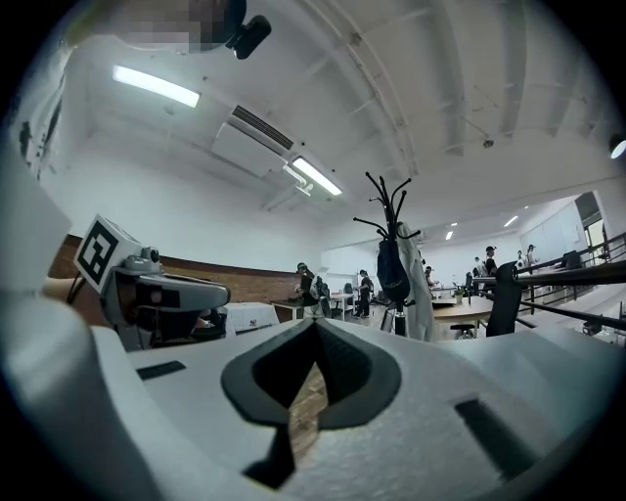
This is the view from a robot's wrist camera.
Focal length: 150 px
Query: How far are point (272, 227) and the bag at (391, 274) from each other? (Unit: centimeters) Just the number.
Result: 307.3
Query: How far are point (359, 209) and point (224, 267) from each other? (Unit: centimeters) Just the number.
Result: 342.1
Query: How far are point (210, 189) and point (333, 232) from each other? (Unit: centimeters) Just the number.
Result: 314.0
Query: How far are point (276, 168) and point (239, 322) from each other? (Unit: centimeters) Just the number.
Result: 238.6
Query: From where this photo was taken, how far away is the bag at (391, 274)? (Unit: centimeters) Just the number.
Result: 60.8
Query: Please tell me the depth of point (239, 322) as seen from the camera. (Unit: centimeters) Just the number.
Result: 193.6
